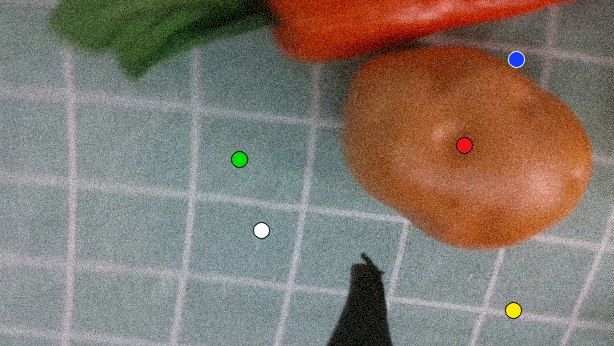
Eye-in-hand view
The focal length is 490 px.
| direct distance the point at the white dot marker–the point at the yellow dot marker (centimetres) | 12.6 |
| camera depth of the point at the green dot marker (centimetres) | 20.1 |
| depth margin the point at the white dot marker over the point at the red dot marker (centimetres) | 6.0 |
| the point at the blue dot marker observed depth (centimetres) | 20.0 |
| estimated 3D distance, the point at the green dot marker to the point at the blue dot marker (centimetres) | 12.1 |
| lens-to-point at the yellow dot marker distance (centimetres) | 23.1 |
